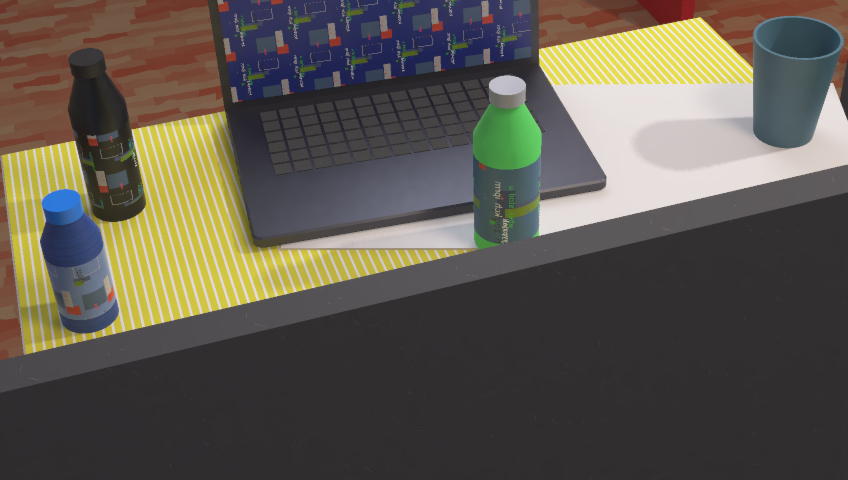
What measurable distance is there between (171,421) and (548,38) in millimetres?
2618

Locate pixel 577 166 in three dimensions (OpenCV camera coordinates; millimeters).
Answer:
(143, -69, 1224)

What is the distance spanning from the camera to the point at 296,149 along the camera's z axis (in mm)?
1262

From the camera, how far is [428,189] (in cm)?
120.3

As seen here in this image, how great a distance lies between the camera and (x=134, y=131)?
1.32 meters

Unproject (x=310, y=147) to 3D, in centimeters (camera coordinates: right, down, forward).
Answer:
(-10.9, -8.9, 126.4)

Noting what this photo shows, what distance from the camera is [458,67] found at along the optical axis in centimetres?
135.4

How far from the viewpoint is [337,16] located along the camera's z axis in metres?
1.29

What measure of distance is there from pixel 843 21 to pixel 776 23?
2.01 m

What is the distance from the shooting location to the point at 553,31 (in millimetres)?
3128

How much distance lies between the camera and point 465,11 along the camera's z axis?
4.340ft

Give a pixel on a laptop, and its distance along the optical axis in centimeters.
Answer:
(377,109), 131.1 centimeters

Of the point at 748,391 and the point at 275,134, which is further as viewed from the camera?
the point at 275,134

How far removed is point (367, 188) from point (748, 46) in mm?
2042

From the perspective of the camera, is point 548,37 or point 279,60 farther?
point 548,37

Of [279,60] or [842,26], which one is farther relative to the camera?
[842,26]

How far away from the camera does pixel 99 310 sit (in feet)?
3.53

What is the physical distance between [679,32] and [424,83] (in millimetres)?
302
